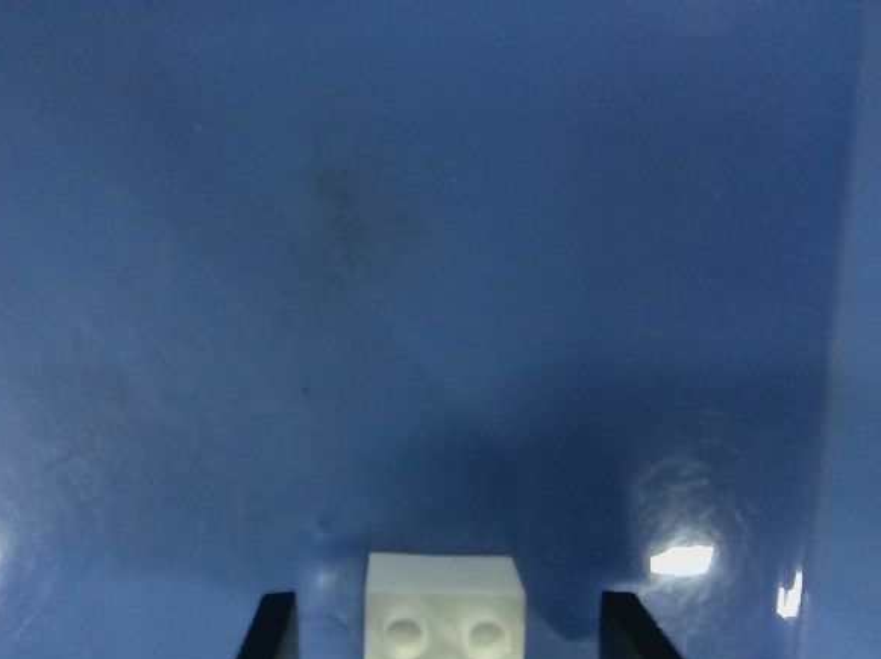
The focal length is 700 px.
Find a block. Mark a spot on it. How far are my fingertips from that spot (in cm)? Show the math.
Where the fingertips would meet: at (454, 617), depth ≈ 16.0 cm
Block: at (445, 614), depth ≈ 14.4 cm
Forward = object depth - fingertip depth = 14.4 - 16.0 = -1.6 cm
Right of the fingertips ≈ -0.3 cm
Down from the fingertips ≈ -0.7 cm
Straight-line distance = √(forward² + right² + down²) = √((-1.6)² + (-0.3)² + (-0.7)²) = 1.8 cm
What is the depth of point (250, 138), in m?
0.154
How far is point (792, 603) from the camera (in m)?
0.162
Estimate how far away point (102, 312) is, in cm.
15.9
